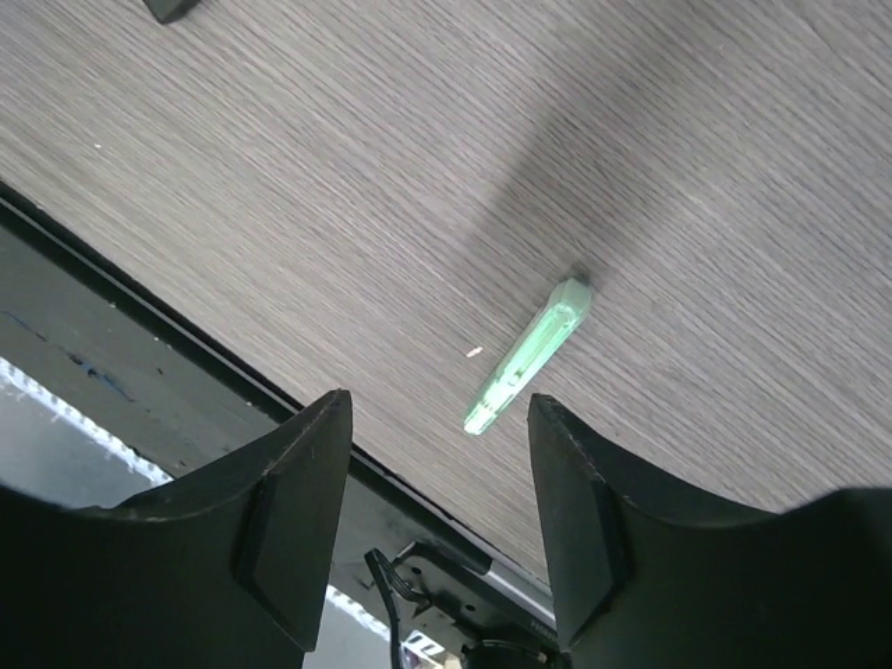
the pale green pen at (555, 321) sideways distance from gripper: Right by 1.6 inches
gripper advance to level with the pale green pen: 1.8 inches
